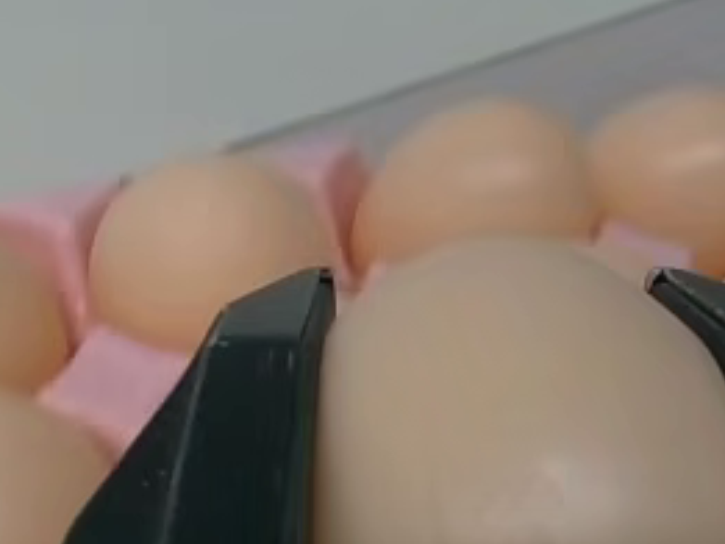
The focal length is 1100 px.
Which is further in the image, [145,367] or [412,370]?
[145,367]

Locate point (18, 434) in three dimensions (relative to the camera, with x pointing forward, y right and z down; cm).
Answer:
(13.0, -4.1, 1.9)

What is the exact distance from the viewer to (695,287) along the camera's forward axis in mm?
90

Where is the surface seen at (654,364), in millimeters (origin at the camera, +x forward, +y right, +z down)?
(77, 21, 7)

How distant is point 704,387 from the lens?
7.7cm

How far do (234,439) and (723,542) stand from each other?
0.105 ft

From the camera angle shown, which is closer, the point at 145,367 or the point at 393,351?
the point at 393,351

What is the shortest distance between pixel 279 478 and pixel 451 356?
0.018 meters

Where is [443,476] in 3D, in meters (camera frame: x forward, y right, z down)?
(0.072, 0.005, 0.013)

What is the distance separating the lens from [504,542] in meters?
0.069

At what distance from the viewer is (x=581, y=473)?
0.232ft

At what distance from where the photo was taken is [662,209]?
7.80 inches

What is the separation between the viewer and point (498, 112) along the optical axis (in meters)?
0.194

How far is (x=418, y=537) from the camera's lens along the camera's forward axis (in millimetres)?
70

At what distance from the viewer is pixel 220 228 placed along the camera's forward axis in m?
0.159

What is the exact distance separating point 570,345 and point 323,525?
2.1cm

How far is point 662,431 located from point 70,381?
0.097 m

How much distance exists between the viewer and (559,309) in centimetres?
8.1

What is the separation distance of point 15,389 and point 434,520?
0.299 ft

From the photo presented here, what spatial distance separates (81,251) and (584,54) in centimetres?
17.5
